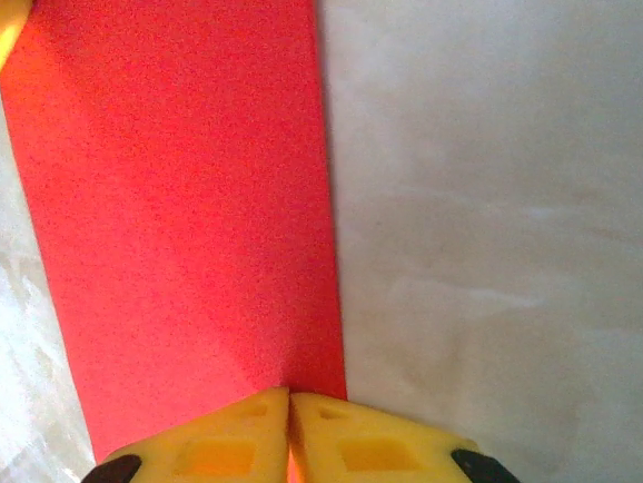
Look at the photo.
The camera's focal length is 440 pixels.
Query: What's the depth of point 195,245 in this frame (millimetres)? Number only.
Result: 83
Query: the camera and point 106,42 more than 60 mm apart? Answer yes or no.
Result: Yes
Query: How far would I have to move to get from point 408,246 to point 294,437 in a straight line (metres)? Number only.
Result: 0.045
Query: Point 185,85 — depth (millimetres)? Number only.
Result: 71
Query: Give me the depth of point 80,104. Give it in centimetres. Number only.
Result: 8.7
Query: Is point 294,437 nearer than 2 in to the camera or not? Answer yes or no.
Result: No
